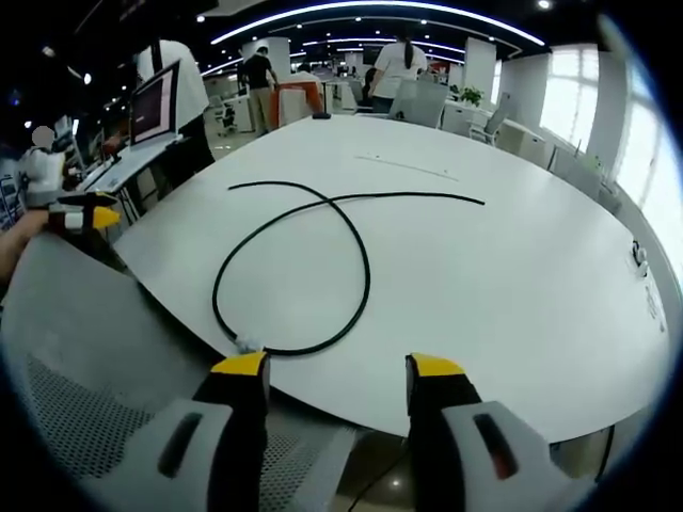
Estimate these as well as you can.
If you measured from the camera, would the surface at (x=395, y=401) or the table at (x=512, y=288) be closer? surface at (x=395, y=401)
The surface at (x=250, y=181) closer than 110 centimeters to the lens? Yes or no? Yes.
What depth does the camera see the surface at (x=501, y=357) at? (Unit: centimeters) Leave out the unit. 21
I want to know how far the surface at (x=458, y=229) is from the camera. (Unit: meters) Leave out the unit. 0.37
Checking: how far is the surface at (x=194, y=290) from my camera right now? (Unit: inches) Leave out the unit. 11
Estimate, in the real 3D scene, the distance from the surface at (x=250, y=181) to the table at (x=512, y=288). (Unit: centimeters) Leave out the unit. 59
